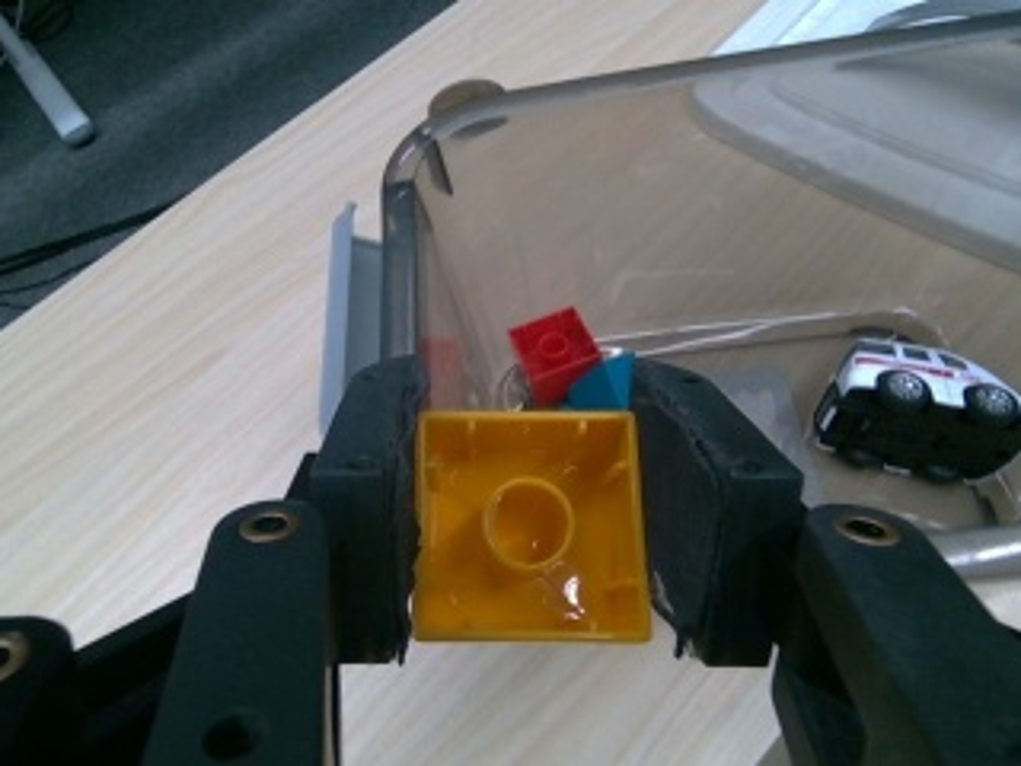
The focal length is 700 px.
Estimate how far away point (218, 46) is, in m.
1.582
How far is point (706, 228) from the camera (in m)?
0.347
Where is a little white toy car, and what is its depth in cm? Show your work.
Location: (920, 413)
Edges: (913, 469), (937, 350)
Apparent span = √((937 - 913)² + (469 - 350)²) = 121 px
True span ≈ 4.6 cm
Depth = focal length × true span / apparent span = 700 × 4.6 / 121 = 26.6 cm
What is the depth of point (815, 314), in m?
0.312
